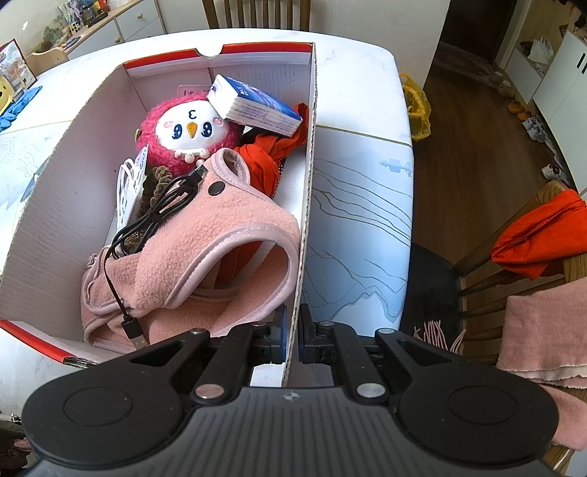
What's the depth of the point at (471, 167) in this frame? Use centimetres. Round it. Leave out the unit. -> 118
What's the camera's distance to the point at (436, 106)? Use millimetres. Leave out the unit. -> 1376
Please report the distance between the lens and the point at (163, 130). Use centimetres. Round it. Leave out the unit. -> 20
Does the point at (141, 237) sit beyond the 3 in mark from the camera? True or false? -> true
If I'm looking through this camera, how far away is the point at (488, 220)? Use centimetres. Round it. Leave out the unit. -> 105
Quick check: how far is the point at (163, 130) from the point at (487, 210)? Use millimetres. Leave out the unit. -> 1376
